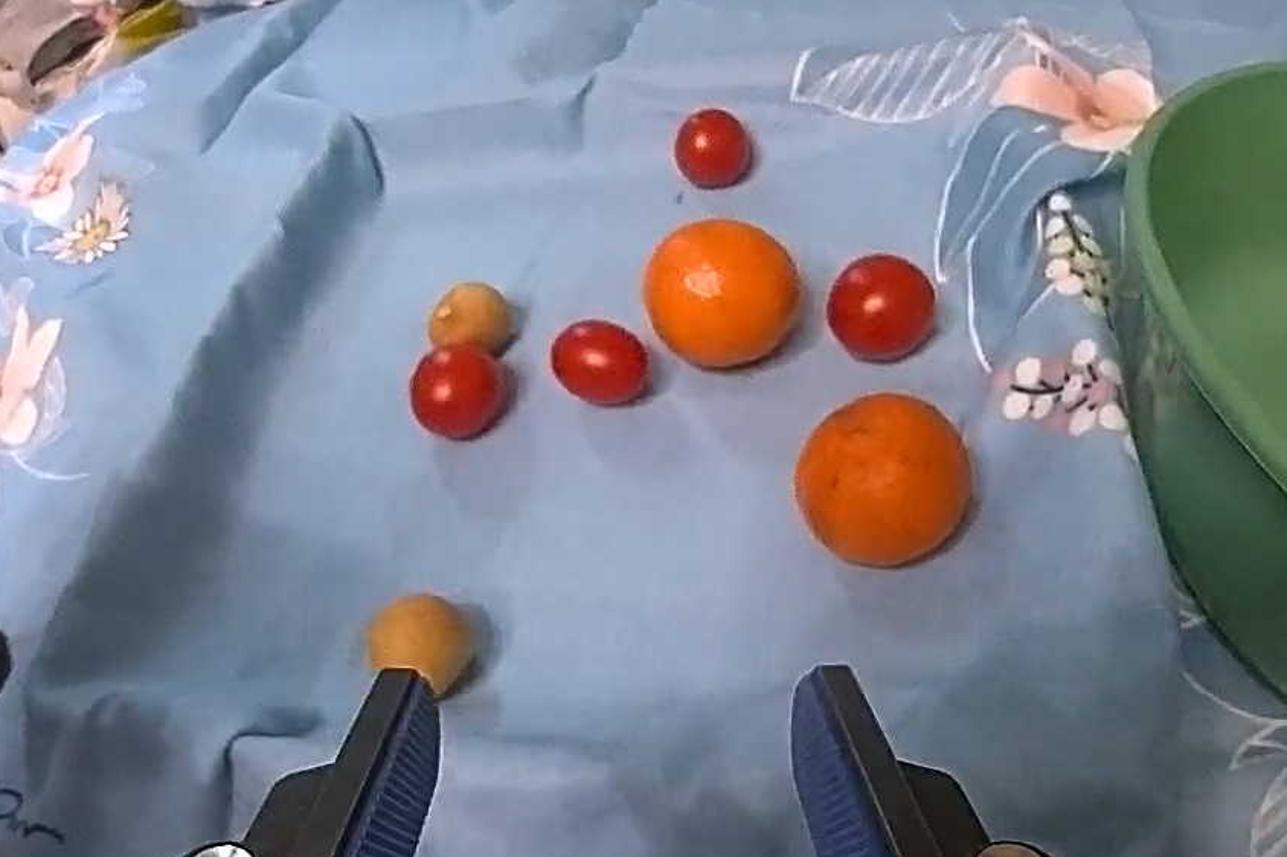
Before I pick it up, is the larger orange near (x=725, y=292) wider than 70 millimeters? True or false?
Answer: false
